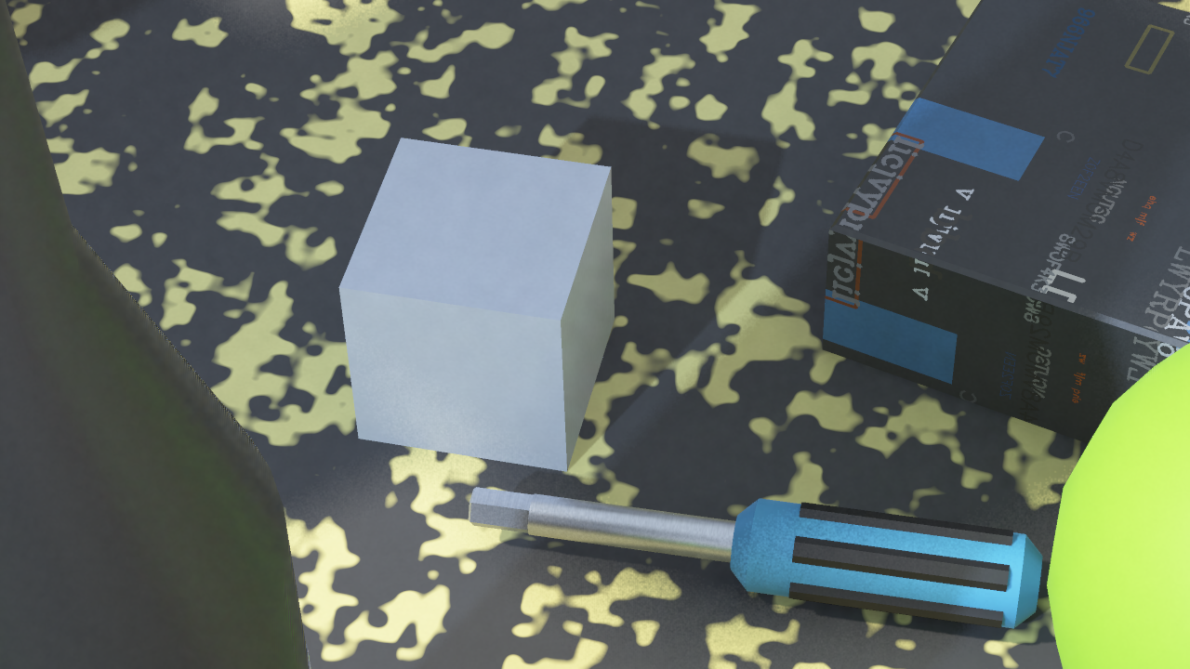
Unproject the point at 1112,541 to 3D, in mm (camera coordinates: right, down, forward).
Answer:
(71, 28, 366)

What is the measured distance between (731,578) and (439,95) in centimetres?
13.1

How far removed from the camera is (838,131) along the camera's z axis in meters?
0.508

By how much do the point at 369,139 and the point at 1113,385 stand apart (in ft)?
0.503

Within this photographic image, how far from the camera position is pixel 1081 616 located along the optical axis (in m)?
0.372

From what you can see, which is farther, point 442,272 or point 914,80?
point 914,80

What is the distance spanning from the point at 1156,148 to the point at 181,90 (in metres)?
0.188

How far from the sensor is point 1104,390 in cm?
44.1

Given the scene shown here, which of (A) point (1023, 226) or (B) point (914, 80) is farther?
(B) point (914, 80)

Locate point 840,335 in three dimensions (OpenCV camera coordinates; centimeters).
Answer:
(4.3, 0.0, 46.3)

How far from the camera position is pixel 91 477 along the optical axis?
234 mm

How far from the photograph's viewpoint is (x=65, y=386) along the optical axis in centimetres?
23.0

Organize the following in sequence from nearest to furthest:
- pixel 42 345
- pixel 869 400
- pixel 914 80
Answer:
pixel 42 345, pixel 869 400, pixel 914 80

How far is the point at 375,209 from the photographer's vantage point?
443 millimetres

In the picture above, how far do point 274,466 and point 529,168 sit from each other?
67 mm

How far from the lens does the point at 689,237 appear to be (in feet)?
1.605

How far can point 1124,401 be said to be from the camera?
1.257 ft
